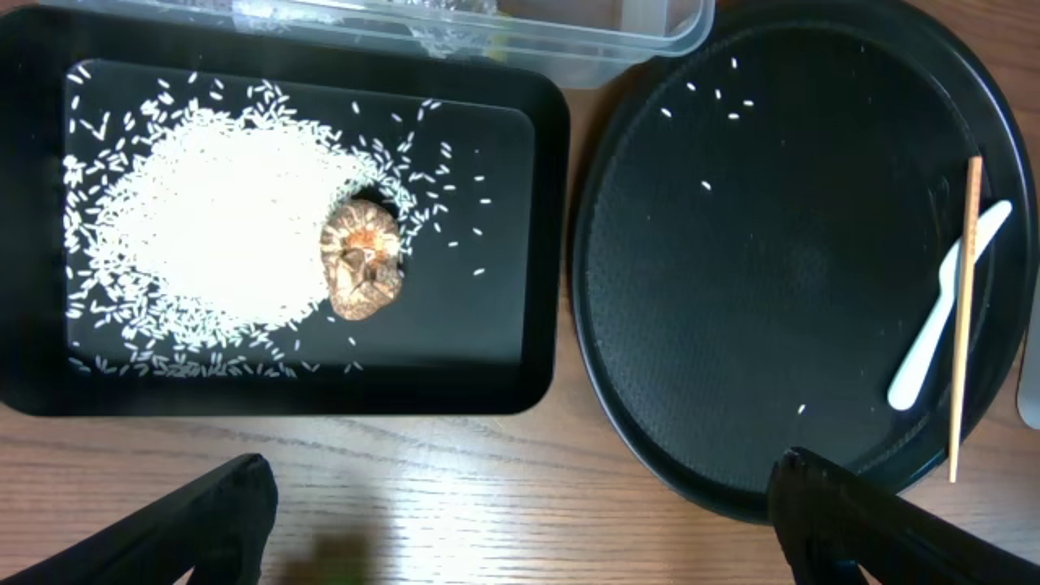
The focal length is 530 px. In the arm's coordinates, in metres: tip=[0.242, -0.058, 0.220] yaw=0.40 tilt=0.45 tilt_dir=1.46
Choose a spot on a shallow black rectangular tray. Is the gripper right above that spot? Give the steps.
Shallow black rectangular tray: pixel (457, 351)
Going straight down, the gripper lands at: (434, 322)
Offset right in the image ≈ 0.014 m
Offset up in the image ≈ -0.018 m
Image right, in the arm's axes = (cos(yaw), sin(yaw)) = (cos(0.40), sin(0.40)) = (0.921, 0.389)
Image up, in the arm's axes = (-sin(yaw), cos(yaw)) = (-0.389, 0.921)
Move = offset right × image right + offset up × image up = 0.014 × (0.921, 0.389) + (-0.018) × (-0.389, 0.921) = (0.020, -0.011) m
Target = tip + move = (0.242, -0.058) + (0.020, -0.011) = (0.262, -0.069) m
Distance to move = √(0.020² + (-0.011)²) = 0.023 m
Lined up (within 0.02 m)? 0.023 ≥ 0.02, so no
